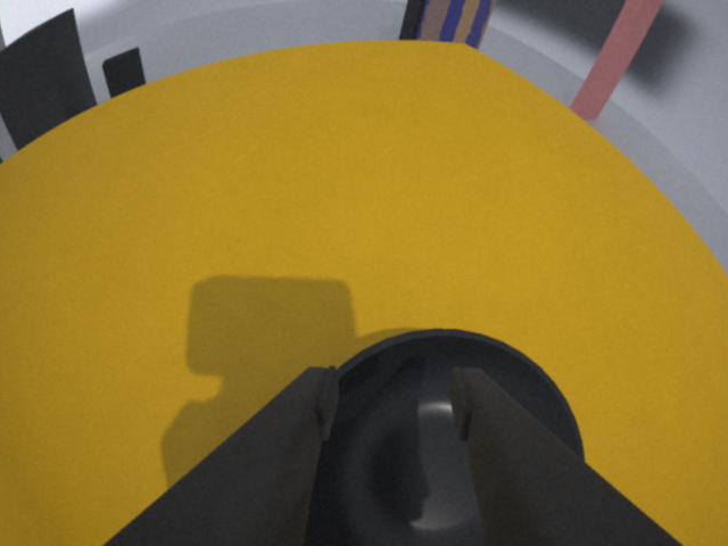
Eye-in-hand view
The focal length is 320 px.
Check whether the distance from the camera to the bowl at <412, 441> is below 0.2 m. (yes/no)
yes
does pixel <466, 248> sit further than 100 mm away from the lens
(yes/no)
yes
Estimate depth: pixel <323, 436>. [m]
It's roughly 0.069 m from the lens.
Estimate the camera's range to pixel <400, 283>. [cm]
Depth: 15.5 cm.
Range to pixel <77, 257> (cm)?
Roughly 14.0 cm.
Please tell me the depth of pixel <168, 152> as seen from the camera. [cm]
About 19.4 cm from the camera.
